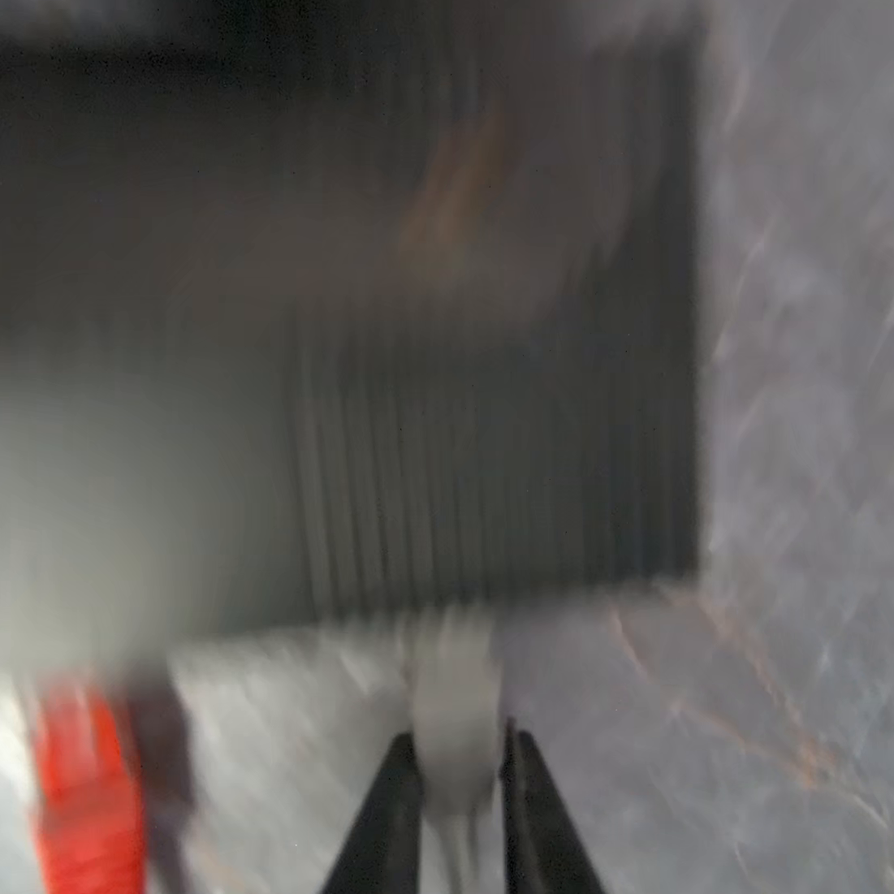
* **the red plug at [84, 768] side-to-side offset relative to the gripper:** left: 0.056 meters
